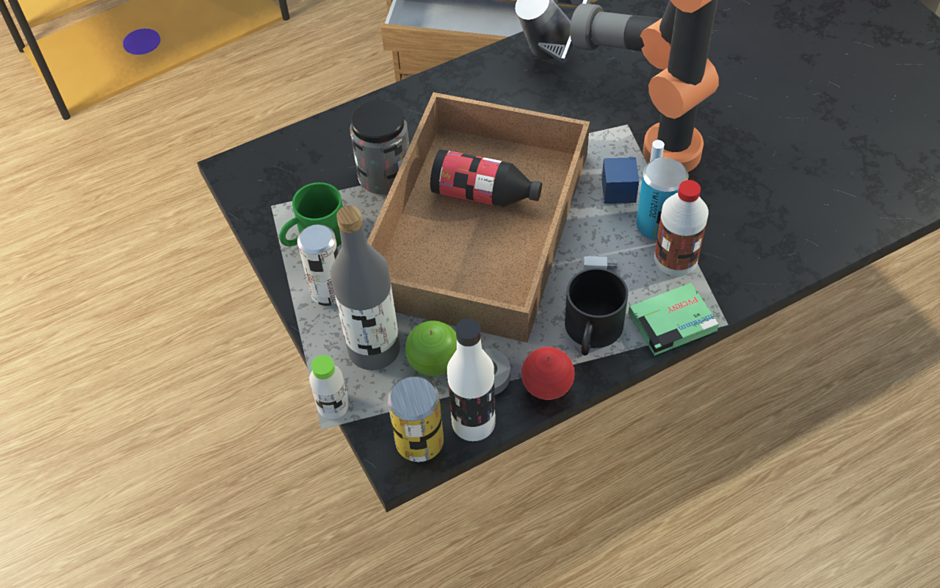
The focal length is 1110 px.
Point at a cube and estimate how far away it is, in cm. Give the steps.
Position in the image: (620, 180)
Edge pixels: (620, 158), (620, 203)
Span in the image = 203 - 158 = 45 px
Real span ~ 7.0 cm
Distance = focal length * real span / span in the image = 1110 * 7.0 / 45 = 172.7 cm
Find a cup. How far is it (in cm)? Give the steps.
Position in the image: (543, 24)
Edge pixels: (524, 33), (566, 17)
Span in the image = sqrt((566 - 524)**2 + (33 - 17)**2) = 45 px
Real span ~ 7.7 cm
Distance = focal length * real span / span in the image = 1110 * 7.7 / 45 = 189.9 cm
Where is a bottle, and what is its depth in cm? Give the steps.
Position in the image: (363, 296)
Edge pixels: (335, 293), (390, 281)
Span in the image = sqrt((390 - 335)**2 + (293 - 281)**2) = 56 px
Real span ~ 7.4 cm
Distance = focal length * real span / span in the image = 1110 * 7.4 / 56 = 146.7 cm
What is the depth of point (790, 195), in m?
1.743
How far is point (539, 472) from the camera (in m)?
2.238
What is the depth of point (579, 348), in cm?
158.9
